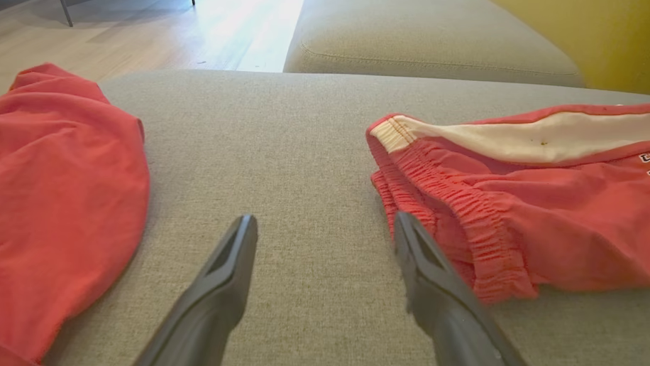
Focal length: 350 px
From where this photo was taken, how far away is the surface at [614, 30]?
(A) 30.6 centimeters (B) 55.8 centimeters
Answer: B
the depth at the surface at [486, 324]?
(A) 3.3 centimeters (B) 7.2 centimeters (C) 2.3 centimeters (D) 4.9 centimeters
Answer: B
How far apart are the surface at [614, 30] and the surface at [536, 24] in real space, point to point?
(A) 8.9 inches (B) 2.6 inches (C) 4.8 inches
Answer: A
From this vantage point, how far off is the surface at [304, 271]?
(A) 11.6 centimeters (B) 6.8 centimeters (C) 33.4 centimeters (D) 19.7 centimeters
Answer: D
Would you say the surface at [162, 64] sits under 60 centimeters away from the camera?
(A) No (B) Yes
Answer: A
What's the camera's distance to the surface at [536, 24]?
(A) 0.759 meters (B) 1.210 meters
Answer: A
